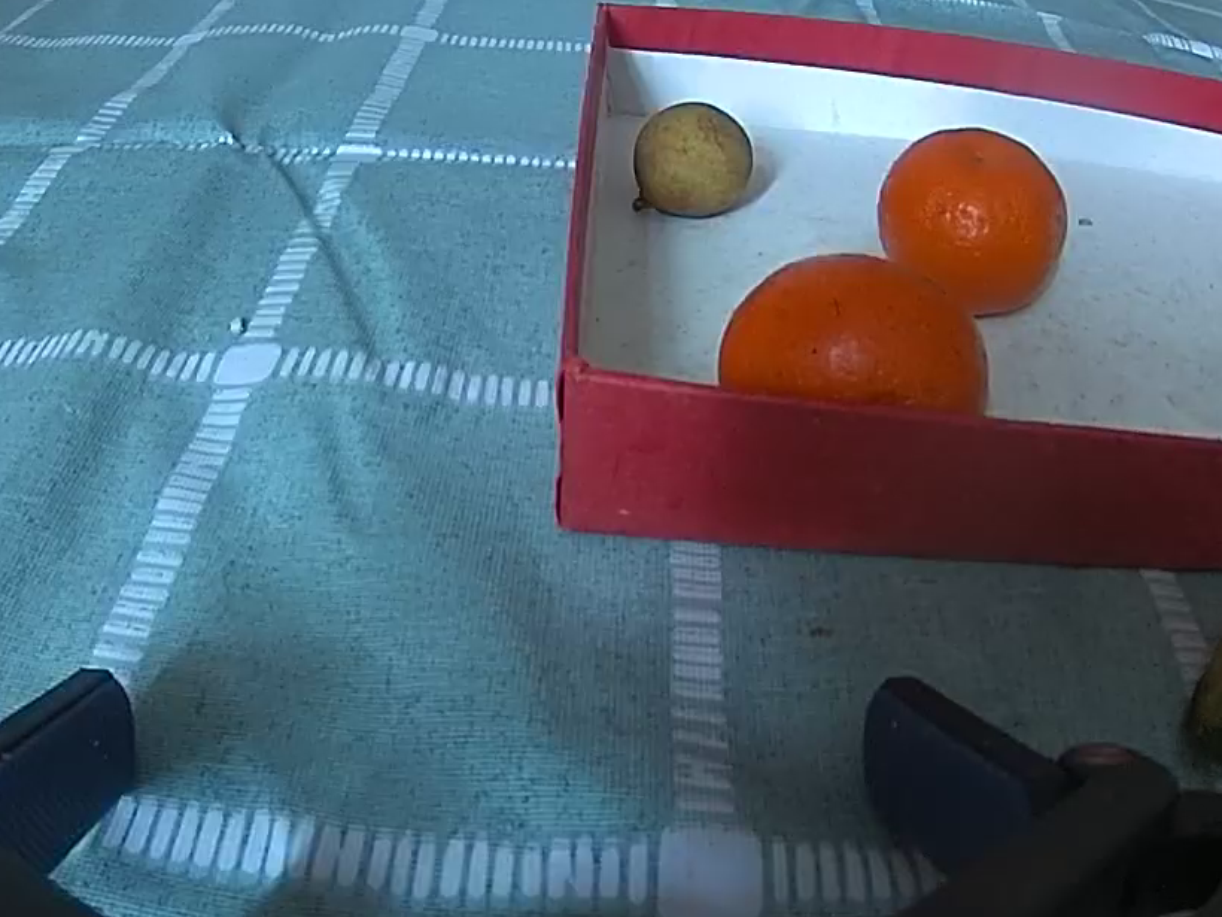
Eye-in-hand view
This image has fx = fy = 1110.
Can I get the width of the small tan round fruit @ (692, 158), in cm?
The small tan round fruit @ (692, 158): about 2.9 cm.
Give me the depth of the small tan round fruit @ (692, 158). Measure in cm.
About 25.8 cm.
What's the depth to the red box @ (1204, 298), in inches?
About 9.9 in.
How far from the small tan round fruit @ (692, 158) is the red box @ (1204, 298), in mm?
It comes to 145 mm.
